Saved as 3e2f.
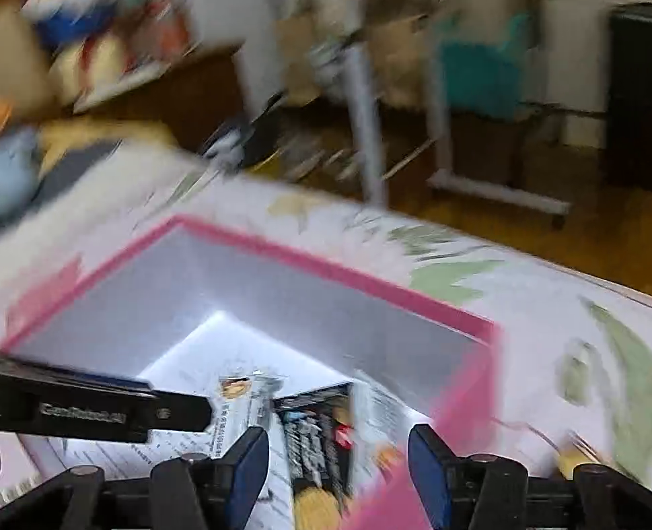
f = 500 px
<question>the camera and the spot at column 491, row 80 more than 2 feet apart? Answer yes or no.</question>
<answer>Yes.</answer>
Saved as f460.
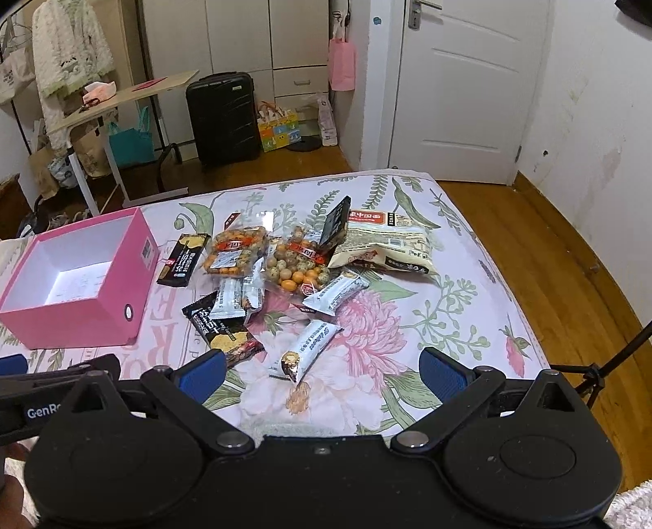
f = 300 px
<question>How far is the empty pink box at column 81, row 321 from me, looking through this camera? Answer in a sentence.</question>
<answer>From the lens, the empty pink box at column 81, row 321 is about 1 foot away.</answer>
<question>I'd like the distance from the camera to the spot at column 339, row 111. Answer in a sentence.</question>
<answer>The distance from the camera to the spot at column 339, row 111 is 5 feet.</answer>
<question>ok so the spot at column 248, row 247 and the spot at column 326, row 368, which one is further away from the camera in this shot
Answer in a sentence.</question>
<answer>Given the spot at column 248, row 247 and the spot at column 326, row 368, the farther one from the lens is the spot at column 248, row 247.</answer>
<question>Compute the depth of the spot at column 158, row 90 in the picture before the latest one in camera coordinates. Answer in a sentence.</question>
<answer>The distance from the camera to the spot at column 158, row 90 in the picture before the latest one is 4 feet.</answer>
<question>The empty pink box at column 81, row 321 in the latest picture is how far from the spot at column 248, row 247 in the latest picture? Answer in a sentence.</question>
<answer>A string stretched from the spot at column 248, row 247 in the latest picture to the empty pink box at column 81, row 321 in the latest picture would measure 1 foot.</answer>
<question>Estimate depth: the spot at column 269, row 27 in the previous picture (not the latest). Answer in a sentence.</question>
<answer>Seen from the camera, the spot at column 269, row 27 in the previous picture (not the latest) lies at a depth of 6 feet.</answer>
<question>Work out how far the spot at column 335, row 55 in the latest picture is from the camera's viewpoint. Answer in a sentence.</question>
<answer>The spot at column 335, row 55 in the latest picture is at a depth of 4 feet.</answer>
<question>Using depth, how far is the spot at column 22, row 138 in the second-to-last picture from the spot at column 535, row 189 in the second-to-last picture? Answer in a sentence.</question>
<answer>The estimated distance from the spot at column 535, row 189 in the second-to-last picture to the spot at column 22, row 138 in the second-to-last picture is 4 feet.</answer>
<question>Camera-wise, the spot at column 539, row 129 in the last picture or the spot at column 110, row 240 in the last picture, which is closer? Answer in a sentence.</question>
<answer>When the spot at column 539, row 129 in the last picture and the spot at column 110, row 240 in the last picture are compared by distance to the camera, the closer is the spot at column 110, row 240 in the last picture.</answer>
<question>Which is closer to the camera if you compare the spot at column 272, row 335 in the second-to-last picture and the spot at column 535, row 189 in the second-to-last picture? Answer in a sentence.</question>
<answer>Between the spot at column 272, row 335 in the second-to-last picture and the spot at column 535, row 189 in the second-to-last picture, the one closer to the camera is the spot at column 272, row 335 in the second-to-last picture.</answer>
